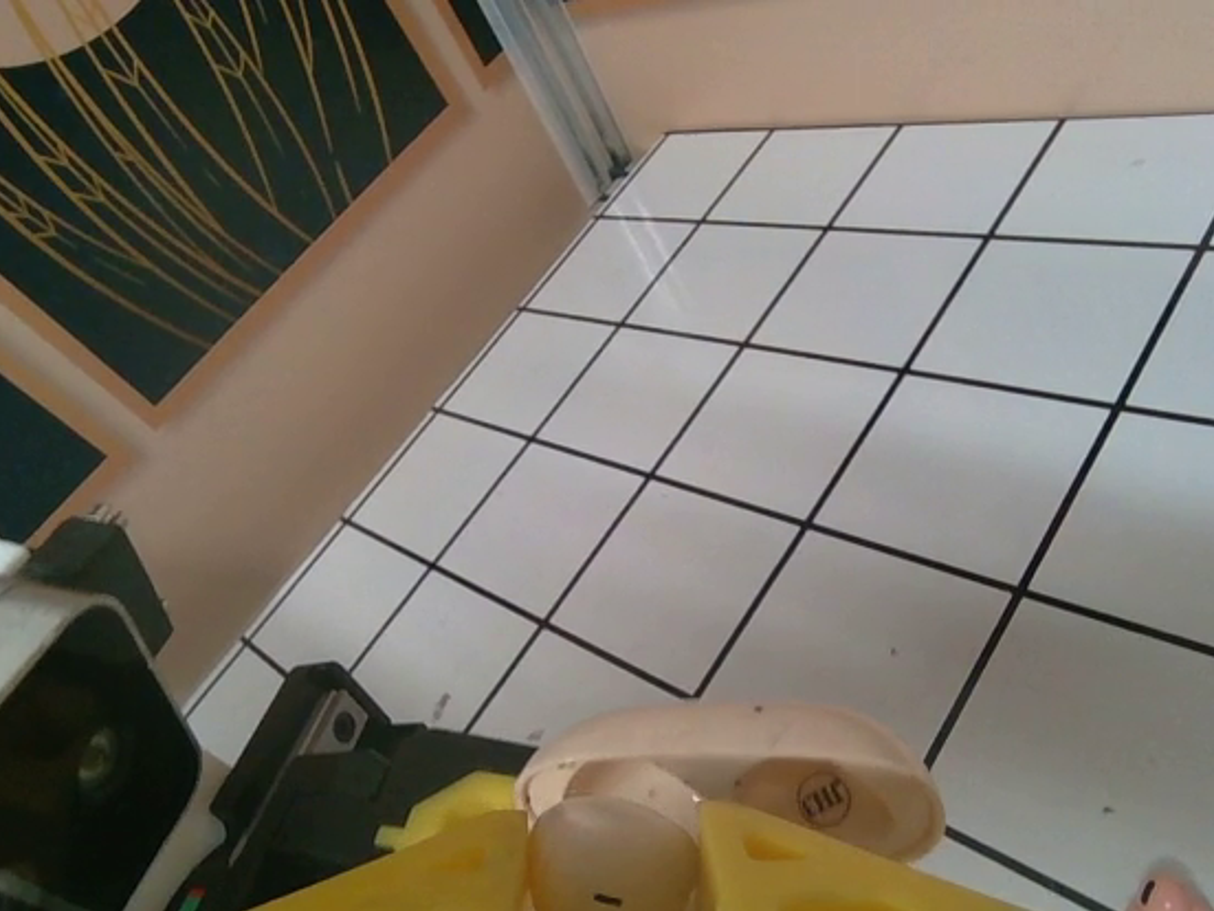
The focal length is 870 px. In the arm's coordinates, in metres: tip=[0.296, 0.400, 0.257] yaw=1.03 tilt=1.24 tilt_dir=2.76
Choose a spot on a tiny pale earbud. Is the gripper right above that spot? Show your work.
Tiny pale earbud: pixel (616, 868)
Spot straight below the gripper: (612, 858)
Offset right in the picture ≈ 0.004 m
Offset up in the picture ≈ -0.005 m
Picture right, in the arm's axes = (cos(yaw), sin(yaw)) = (cos(1.03), sin(1.03)) = (0.515, 0.857)
Picture up, in the arm's axes = (-sin(yaw), cos(yaw)) = (-0.857, 0.515)
Move = offset right × picture right + offset up × picture up = 0.004 × (0.515, 0.857) + (-0.005) × (-0.857, 0.515) = (0.006, 0.001) m
Goal = tip + move = (0.296, 0.400) + (0.006, 0.001) = (0.302, 0.401) m
Length of the move = √(0.006² + 0.001²) = 0.006 m
Lined up (within 0.02 m)? 0.006 < 0.02, so yes
